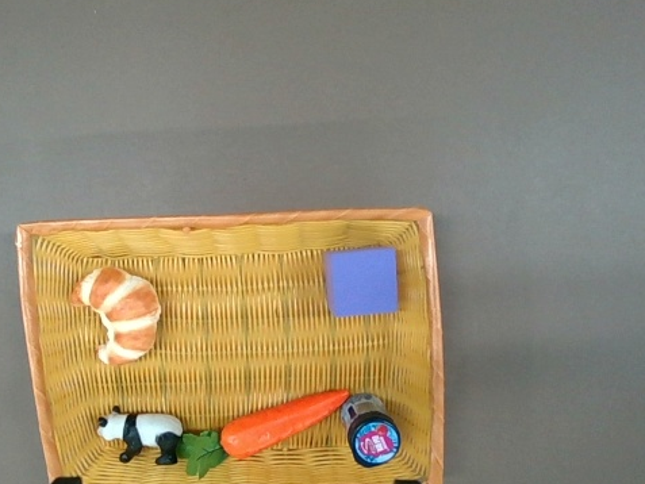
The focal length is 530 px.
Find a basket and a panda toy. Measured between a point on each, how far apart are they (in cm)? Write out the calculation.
Basket: at (249, 340), depth ≈ 56.5 cm
Panda toy: at (148, 429), depth ≈ 54.6 cm
Difference across the image ≈ 14.0 cm
Depth difference = 56.5 − 54.6 = 1.9 cm
Total distance = √(difference across the image² + depth difference²) = √(14.0² + 1.9²) = 14.1 cm
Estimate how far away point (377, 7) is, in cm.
52.9
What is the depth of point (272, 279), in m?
0.56
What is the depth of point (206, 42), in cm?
53.4
